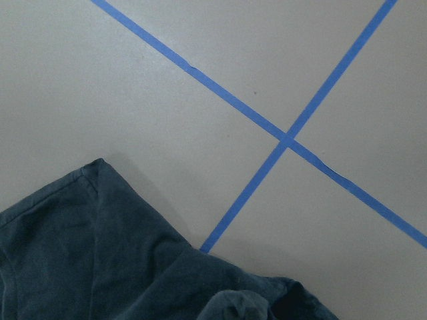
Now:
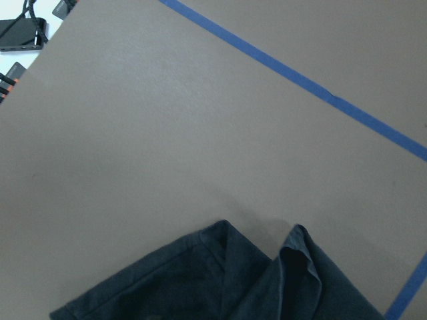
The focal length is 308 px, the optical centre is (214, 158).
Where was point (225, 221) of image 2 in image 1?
[101, 159]
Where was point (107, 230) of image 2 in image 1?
[15, 167]
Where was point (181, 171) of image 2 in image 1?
[72, 122]
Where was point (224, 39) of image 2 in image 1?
[111, 16]
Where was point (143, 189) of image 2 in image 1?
[43, 135]
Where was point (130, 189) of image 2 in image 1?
[33, 135]
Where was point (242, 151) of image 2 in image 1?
[120, 107]
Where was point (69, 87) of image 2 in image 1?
out of view
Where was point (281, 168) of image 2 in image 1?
[148, 121]
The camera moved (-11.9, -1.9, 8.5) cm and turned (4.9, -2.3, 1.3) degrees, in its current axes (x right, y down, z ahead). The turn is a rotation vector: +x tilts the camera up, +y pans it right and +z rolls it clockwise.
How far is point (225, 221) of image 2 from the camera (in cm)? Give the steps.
Match in image 1: (101, 159)
Lens distortion: small
Without the rotation = (101, 159) rotated by (-4.9, 2.3, -1.3) degrees = (115, 188)
Shift in x = 115 - 225 = -110 px
Pixels from centre = 115 - 214 = -99 px
Depth = (focal length × move right - pixels from centre × move ahead) / shift = (308 × (-11.9) - (-99) × 8.5) / (-110) = (-3665.2 - (-841.5)) / (-110) = -2823.7 / (-110) = 25.7 cm
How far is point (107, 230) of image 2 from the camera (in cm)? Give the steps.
Match in image 1: (15, 167)
Lens distortion: small
Without the rotation = (15, 167) rotated by (-4.9, 2.3, -1.3) degrees = (31, 197)
Shift in x = 31 - 107 = -76 px
Pixels from centre = 31 - 214 = -183 px
Depth = (focal length × move right - pixels from centre × move ahead) / shift = (308 × (-11.9) - (-183) × 8.5) / (-76) = (-3665.2 - (-1555.5)) / (-76) = -2109.7 / (-76) = 27.8 cm
